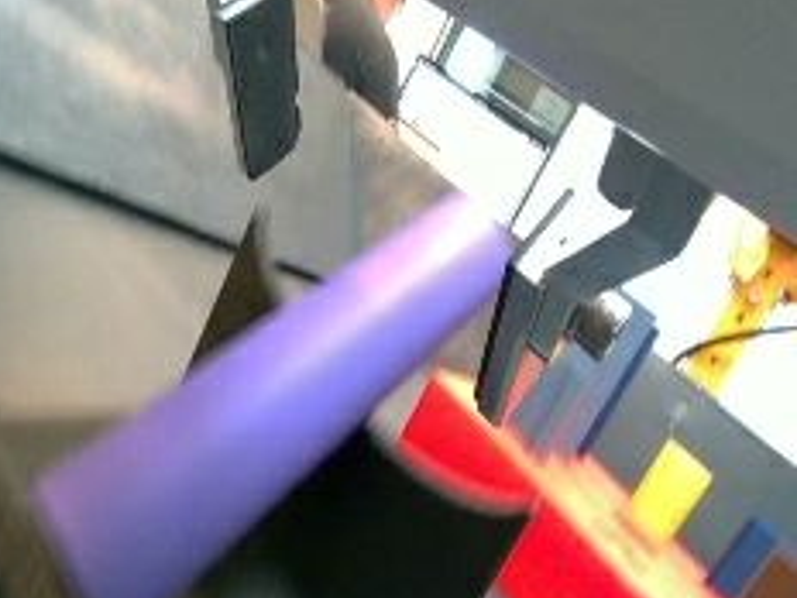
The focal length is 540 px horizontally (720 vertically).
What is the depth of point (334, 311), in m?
0.144
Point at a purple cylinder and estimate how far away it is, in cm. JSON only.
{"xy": [139, 513], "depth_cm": 10.5}
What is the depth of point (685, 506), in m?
0.395
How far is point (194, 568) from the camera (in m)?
0.115
